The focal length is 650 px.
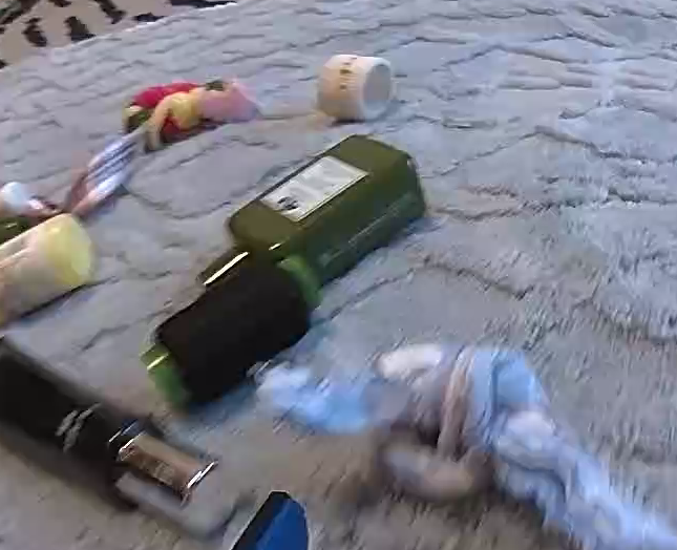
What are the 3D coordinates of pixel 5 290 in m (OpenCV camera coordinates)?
(-0.139, 0.003, 0.242)

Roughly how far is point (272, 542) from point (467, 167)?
0.192 metres

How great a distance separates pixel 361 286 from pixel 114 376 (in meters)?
0.087

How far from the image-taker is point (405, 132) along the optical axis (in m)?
0.298

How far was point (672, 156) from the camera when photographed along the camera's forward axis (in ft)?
0.796

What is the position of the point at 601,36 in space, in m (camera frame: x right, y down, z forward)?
(0.163, -0.161, 0.379)

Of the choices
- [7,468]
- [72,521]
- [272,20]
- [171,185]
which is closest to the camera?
[72,521]

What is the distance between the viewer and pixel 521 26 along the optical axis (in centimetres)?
40.4

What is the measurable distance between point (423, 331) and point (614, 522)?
85mm

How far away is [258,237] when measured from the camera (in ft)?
0.692

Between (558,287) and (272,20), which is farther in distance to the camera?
(272,20)

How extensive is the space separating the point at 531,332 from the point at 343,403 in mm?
63

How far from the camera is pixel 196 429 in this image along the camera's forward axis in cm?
17.4

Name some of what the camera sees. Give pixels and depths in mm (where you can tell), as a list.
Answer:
- small white jar (355, 84): 301 mm
- colourful small toy (183, 106): 345 mm
- blue-white knotted rope (496, 429)

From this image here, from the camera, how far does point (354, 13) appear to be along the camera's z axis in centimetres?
48.5

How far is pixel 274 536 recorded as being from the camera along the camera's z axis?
10.1 cm

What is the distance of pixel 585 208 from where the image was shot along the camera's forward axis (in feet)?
0.714
